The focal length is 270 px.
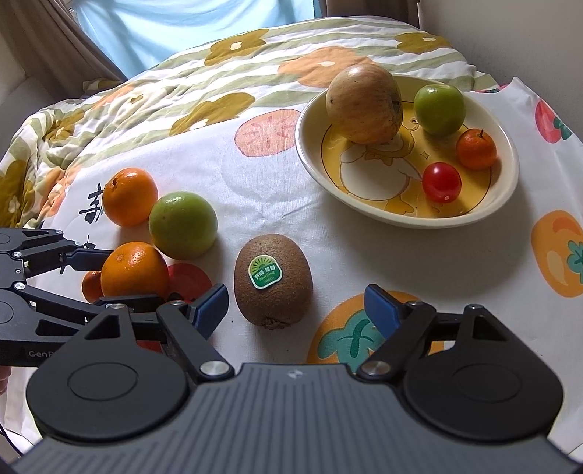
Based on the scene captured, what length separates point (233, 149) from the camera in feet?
0.914

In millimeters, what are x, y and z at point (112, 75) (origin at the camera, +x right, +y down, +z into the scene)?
(-1075, -941, 1162)

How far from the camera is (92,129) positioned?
0.813 m

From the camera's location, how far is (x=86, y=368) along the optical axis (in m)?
0.047

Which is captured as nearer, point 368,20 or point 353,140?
point 353,140

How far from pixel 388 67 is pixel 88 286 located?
834 millimetres

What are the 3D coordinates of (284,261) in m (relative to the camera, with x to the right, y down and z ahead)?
(-0.004, 0.014, 0.161)

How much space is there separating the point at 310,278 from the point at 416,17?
1490mm

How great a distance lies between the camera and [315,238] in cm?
20.5

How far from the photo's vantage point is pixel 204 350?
66mm

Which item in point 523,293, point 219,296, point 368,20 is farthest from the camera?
point 368,20

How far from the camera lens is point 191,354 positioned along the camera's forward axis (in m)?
0.063

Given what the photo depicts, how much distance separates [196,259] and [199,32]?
1.510 meters

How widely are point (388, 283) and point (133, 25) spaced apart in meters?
1.723

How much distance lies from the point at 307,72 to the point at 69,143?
0.935 metres

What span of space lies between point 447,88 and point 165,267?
0.288 meters

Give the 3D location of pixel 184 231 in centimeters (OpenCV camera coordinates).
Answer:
(-7.7, -0.4, 18.8)

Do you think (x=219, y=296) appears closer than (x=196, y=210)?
Yes

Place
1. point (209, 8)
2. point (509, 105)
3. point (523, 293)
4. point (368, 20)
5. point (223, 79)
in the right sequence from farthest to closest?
1. point (209, 8)
2. point (368, 20)
3. point (223, 79)
4. point (509, 105)
5. point (523, 293)

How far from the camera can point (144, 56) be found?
1168 millimetres

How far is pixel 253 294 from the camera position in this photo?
0.154 m

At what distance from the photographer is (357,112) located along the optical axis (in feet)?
0.633

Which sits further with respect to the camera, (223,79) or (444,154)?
(223,79)
